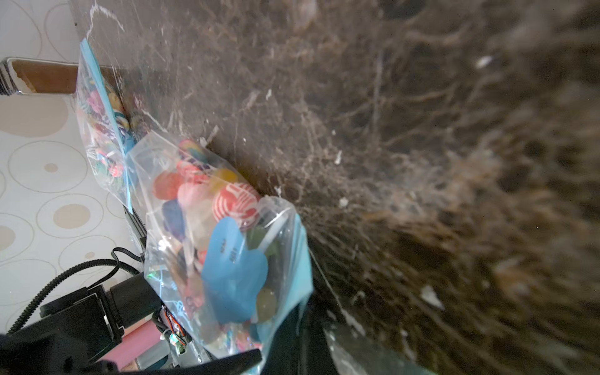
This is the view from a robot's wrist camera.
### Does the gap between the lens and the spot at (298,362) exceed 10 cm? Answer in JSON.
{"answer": false}

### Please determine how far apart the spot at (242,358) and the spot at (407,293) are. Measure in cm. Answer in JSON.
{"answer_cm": 8.4}

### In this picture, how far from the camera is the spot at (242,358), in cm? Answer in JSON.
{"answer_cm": 9.9}

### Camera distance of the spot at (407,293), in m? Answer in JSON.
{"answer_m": 0.062}

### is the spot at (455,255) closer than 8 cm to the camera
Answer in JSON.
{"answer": true}

